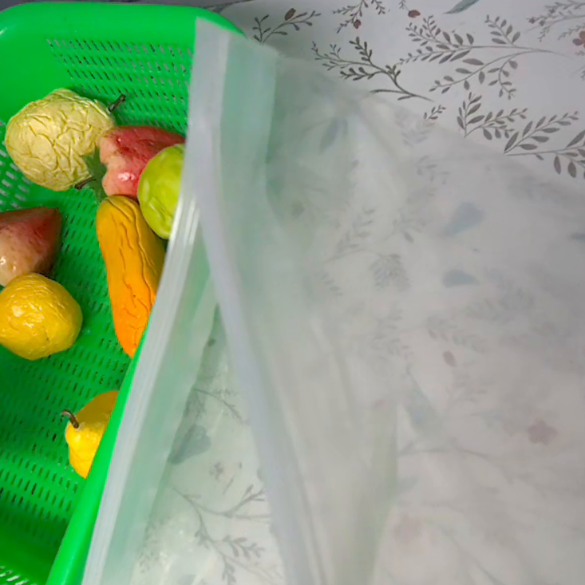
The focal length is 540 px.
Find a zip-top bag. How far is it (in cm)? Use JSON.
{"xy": [578, 373], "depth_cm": 30.1}
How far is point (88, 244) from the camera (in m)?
0.424
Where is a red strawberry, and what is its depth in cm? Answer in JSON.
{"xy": [15, 245], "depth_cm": 38.9}
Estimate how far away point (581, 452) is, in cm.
29.0
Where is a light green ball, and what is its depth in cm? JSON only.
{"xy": [164, 191], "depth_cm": 33.8}
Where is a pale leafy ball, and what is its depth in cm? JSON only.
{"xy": [57, 137], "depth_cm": 39.3}
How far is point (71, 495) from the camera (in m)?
0.367
